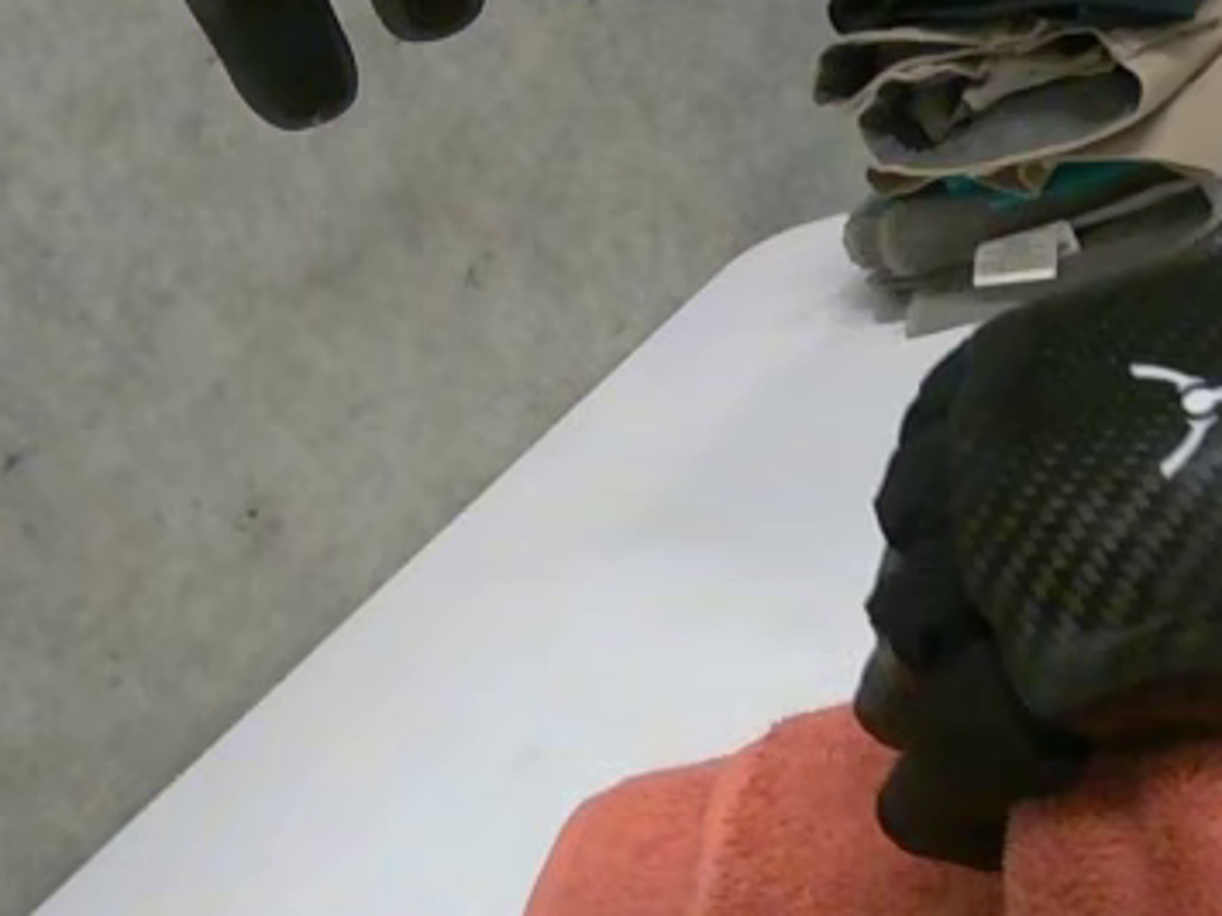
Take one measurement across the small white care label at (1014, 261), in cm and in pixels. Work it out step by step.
Actual span ≈ 4.8 cm
Endpoints: (976, 272), (1075, 245)
Span in pixels = √((1075 - 976)² + (272 - 245)²) = 103 px
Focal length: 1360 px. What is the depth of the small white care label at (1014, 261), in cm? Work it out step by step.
Distance = focal length × actual span / span in pixels = 1360 × 4.8 / 103 = 63.4 cm
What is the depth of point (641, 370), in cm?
87.0
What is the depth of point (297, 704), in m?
0.66
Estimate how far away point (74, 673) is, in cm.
63.0
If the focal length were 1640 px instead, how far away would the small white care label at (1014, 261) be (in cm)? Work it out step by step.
Distance = focal length × actual span / span in pixels = 1640 × 4.8 / 103 = 76.4 cm
